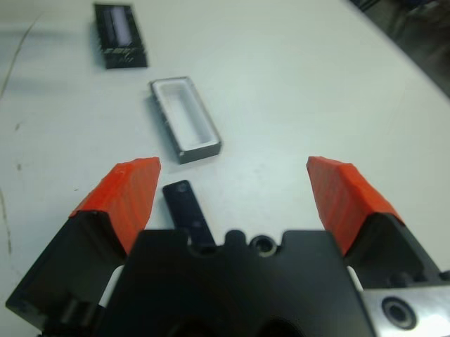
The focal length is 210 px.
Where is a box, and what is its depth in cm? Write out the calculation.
Position in the image: (185, 119)
Endpoints: (166, 125), (206, 109)
Apparent size = √((206 − 166)² + (125 − 109)²) = 43 px
Actual size ≈ 4.8 cm
Distance from the camera = focal length × actual size / apparent size = 210 × 4.8 / 43 = 23.4 cm
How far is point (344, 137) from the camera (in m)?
0.295
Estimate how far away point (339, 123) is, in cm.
30.4
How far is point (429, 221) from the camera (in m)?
0.262
